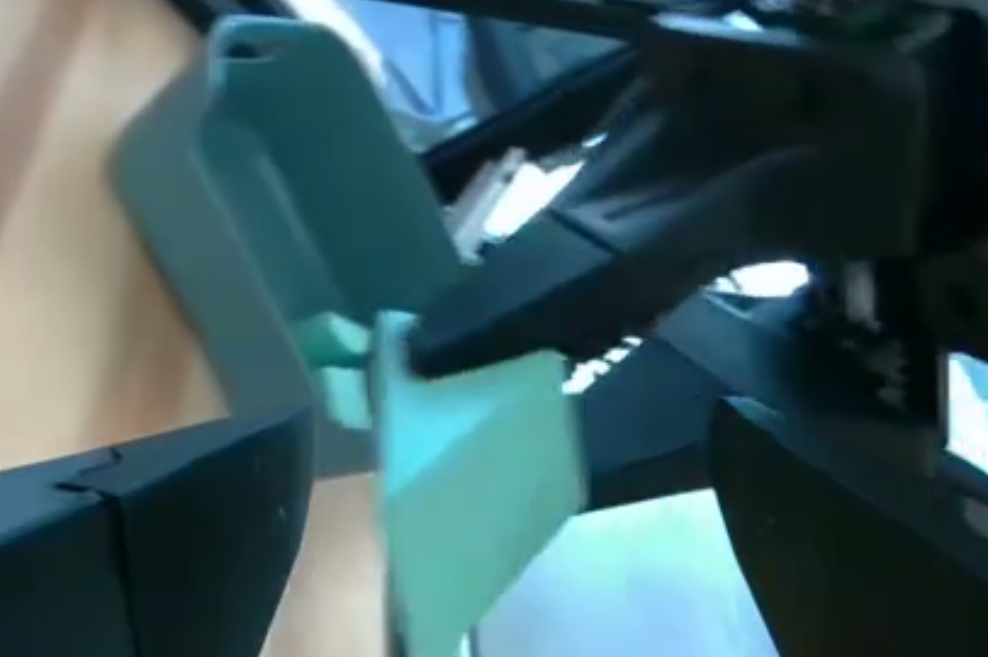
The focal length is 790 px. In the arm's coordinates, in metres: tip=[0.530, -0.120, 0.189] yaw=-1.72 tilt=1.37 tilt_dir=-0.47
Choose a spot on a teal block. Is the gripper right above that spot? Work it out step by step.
Teal block: pixel (478, 429)
Going straight down, the gripper lands at: (486, 445)
Offset right in the picture ≈ -0.002 m
Offset up in the picture ≈ 0.002 m
Picture right, in the arm's axes = (cos(yaw), sin(yaw)) = (cos(-1.72), sin(-1.72)) = (-0.149, -0.989)
Picture up, in the arm's axes = (-sin(yaw), cos(yaw)) = (0.989, -0.149)
Move = offset right × picture right + offset up × picture up = -0.002 × (-0.149, -0.989) + 0.002 × (0.989, -0.149) = (0.002, 0.002) m
Goal = tip + move = (0.530, -0.120) + (0.002, 0.002) = (0.532, -0.118) m
Distance to move = √(0.002² + 0.002²) = 0.003 m
Lined up (within 0.02 m)? 0.003 < 0.02, so yes
